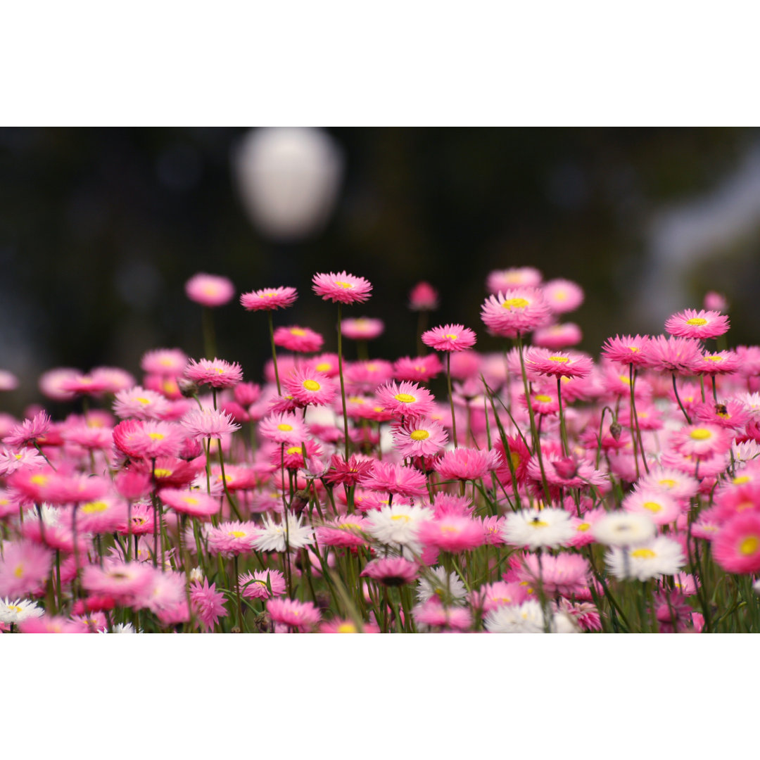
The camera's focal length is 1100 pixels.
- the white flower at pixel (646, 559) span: 3.6 cm
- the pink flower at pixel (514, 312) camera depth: 57.7 cm
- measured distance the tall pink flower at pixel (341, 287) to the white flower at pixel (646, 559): 21.0 cm
